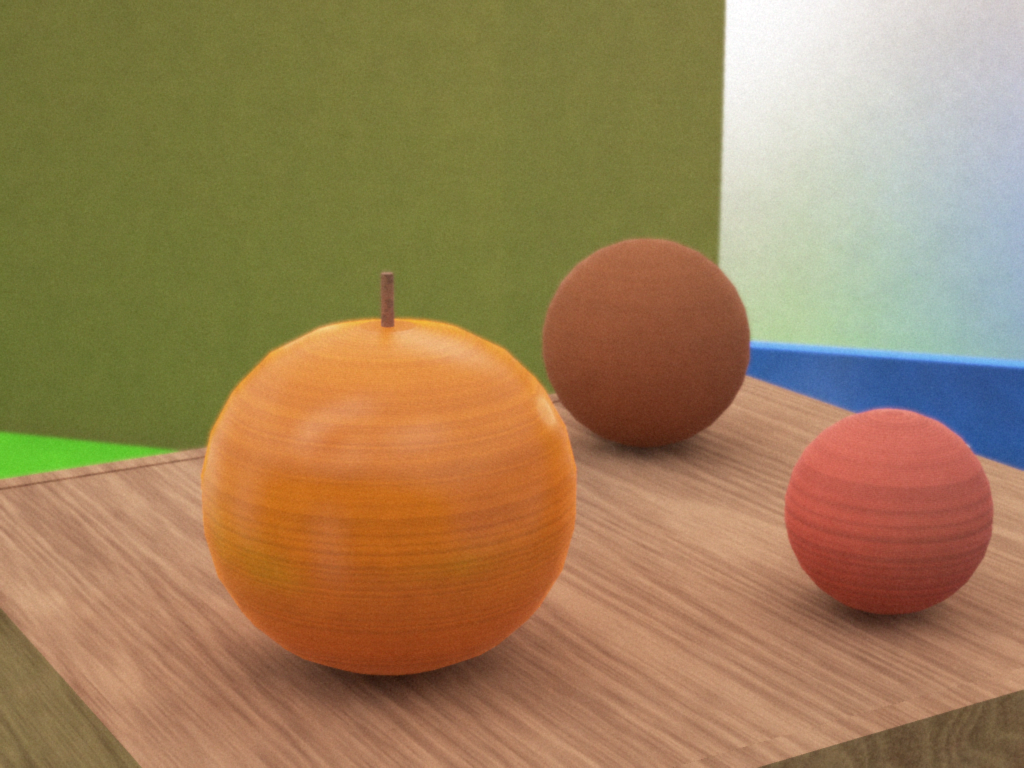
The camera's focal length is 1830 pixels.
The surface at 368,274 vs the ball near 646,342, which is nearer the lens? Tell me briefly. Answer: The ball near 646,342 is nearer the lens.
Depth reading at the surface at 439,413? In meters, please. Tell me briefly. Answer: It's 0.33m away.
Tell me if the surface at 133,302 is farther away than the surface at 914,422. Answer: Yes.
